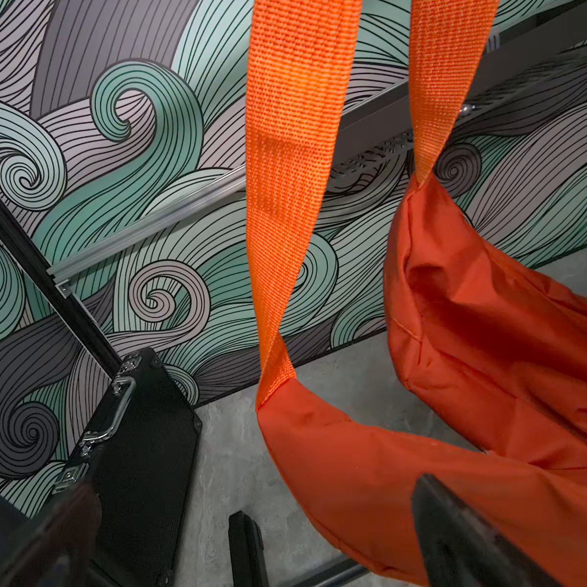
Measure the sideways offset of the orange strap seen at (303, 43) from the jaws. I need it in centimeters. right: 1.7
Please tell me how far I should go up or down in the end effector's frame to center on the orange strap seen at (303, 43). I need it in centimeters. up: 11.0
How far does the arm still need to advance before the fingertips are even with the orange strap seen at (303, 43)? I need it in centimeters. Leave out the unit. 7.4
